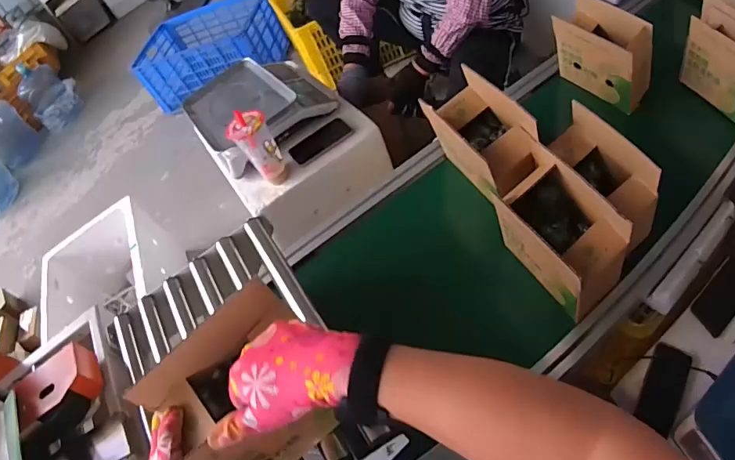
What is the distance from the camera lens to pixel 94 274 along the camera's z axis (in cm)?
142.9

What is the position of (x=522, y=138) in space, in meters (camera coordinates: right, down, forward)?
(0.254, -0.149, 0.743)

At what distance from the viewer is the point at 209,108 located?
1.290 m

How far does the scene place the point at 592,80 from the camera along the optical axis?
93.8cm

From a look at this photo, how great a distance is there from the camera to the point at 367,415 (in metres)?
0.312

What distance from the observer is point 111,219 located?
142.2 centimetres

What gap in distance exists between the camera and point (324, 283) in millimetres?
905

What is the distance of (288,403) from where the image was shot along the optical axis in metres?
0.335

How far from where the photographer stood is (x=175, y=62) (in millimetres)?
2225

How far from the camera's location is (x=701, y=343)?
2.225 ft
